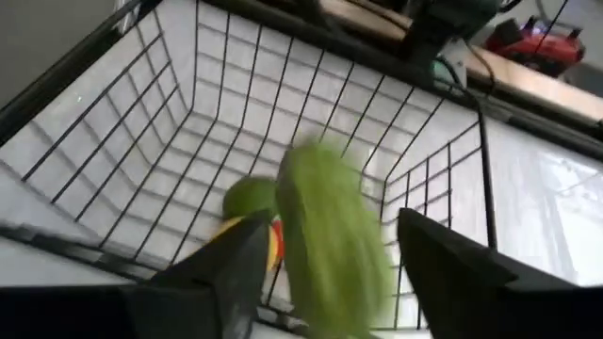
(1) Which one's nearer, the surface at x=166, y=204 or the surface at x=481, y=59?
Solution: surface at x=166, y=204
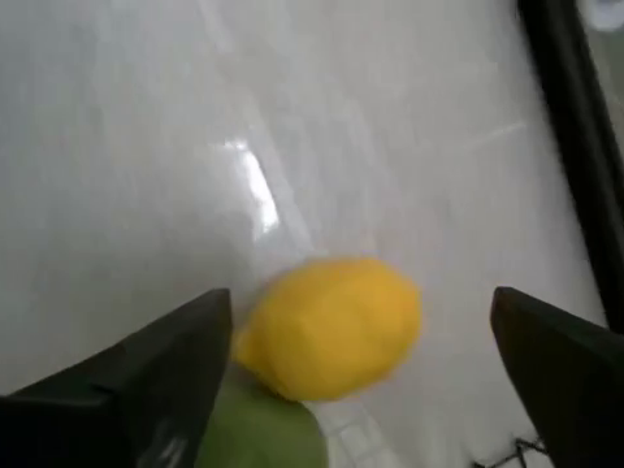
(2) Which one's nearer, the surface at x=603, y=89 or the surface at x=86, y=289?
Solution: surface at x=86, y=289
